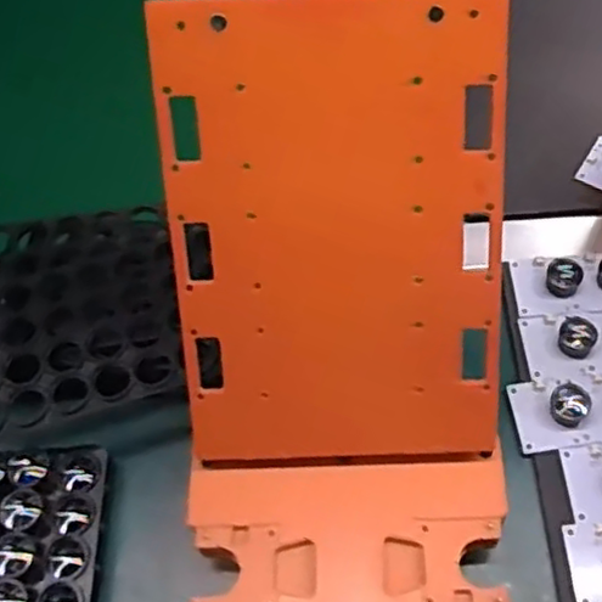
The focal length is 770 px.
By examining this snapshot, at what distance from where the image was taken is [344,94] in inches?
13.82

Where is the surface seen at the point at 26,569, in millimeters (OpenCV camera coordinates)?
(-142, 140, 419)

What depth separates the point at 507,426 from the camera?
1.515ft

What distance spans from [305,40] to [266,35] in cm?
1.7

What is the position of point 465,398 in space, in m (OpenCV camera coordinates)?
(0.086, 0.050, 0.398)

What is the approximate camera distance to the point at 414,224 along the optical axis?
373mm

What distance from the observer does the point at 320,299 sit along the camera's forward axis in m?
0.389

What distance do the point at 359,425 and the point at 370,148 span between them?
5.74 inches

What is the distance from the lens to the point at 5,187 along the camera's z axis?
1.064 meters

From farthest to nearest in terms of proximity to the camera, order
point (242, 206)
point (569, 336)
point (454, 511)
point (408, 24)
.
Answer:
point (569, 336)
point (454, 511)
point (242, 206)
point (408, 24)

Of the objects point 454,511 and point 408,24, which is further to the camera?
point 454,511

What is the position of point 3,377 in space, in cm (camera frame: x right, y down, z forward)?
(-16.7, 4.3, 44.9)

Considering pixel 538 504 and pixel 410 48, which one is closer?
pixel 410 48

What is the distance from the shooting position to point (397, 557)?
40.1 cm

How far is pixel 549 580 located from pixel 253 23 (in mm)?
327

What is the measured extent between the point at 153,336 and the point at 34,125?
674 millimetres

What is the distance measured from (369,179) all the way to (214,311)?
0.101 m

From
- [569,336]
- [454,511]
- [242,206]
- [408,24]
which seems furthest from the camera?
[569,336]

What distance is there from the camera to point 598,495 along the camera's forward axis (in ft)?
1.422

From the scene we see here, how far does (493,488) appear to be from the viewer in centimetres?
41.3

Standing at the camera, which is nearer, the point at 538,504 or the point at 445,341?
the point at 445,341

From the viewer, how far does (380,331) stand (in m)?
0.393

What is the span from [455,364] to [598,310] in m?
0.151
